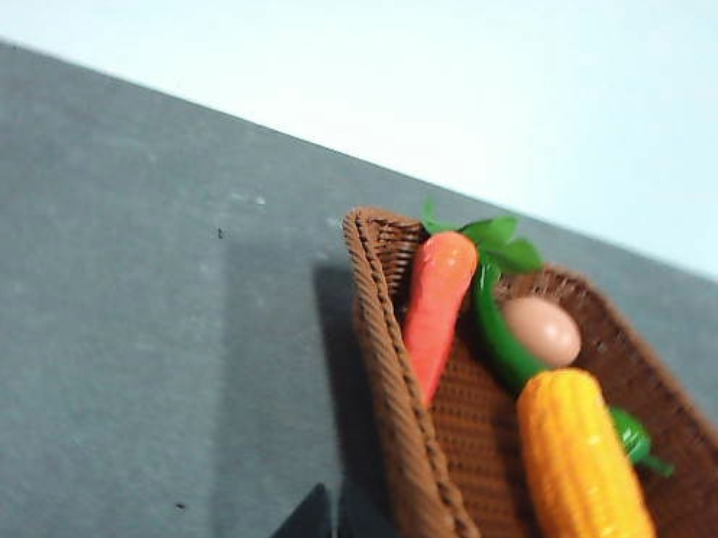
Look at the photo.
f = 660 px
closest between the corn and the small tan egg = corn
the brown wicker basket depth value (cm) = 25.4
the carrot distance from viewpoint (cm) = 38.4
